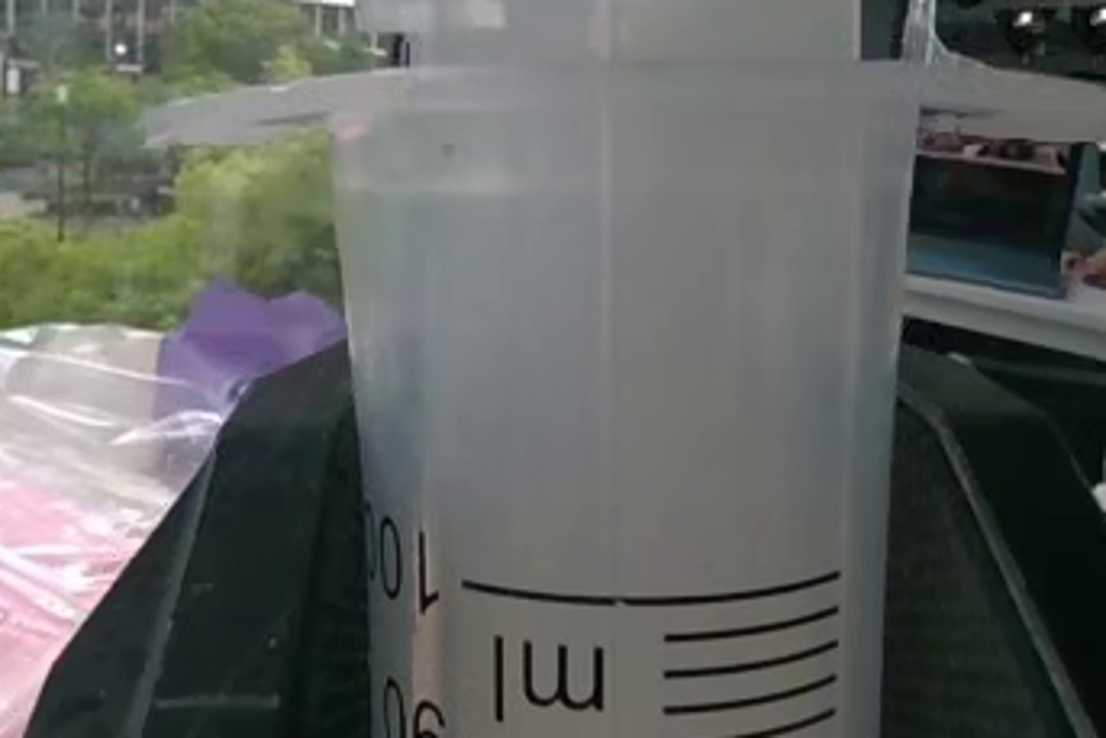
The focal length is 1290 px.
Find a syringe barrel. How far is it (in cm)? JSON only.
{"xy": [623, 217], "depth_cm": 7.1}
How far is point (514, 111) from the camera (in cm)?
7.1
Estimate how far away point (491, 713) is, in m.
0.08
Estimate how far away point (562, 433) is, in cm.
7.3
